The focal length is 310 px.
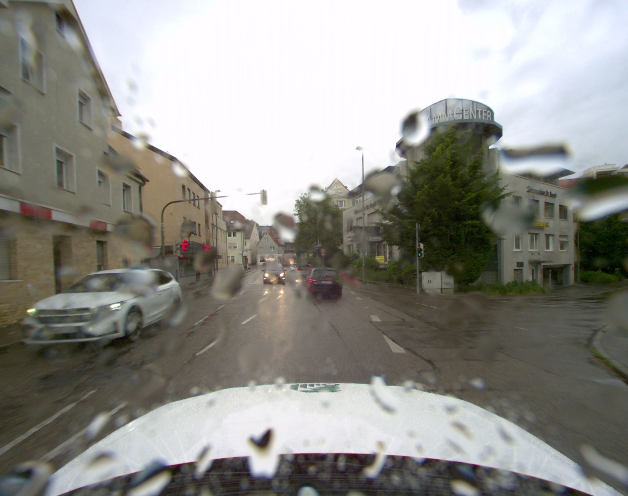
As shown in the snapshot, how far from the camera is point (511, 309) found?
12850 millimetres

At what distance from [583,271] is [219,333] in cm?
4564

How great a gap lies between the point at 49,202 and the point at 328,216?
135 feet

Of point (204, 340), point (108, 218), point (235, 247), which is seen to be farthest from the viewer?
point (235, 247)

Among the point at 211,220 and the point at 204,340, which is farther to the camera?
the point at 211,220

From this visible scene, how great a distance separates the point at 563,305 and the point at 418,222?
8.93m

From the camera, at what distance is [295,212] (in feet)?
173

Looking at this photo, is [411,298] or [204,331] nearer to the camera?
[204,331]

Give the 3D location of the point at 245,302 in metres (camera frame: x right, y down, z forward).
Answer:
(-2.86, 2.27, 12.58)

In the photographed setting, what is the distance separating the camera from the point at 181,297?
32.2 feet

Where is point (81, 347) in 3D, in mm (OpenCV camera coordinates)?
(-4738, 2008, 6035)

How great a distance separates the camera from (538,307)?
48.0ft

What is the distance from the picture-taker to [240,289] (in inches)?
763

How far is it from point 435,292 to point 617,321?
1023 cm

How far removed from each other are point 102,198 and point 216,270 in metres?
23.4

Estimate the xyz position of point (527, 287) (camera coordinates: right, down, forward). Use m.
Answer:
(17.01, 3.16, 24.49)

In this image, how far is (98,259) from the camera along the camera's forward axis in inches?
514

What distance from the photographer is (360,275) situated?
2566 cm

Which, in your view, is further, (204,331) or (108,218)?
(108,218)

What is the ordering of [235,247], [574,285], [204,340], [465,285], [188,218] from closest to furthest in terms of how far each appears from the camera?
[204,340], [465,285], [188,218], [574,285], [235,247]

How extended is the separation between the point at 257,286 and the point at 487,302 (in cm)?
1384

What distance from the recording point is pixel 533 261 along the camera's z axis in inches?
1111

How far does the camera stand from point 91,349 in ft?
19.9
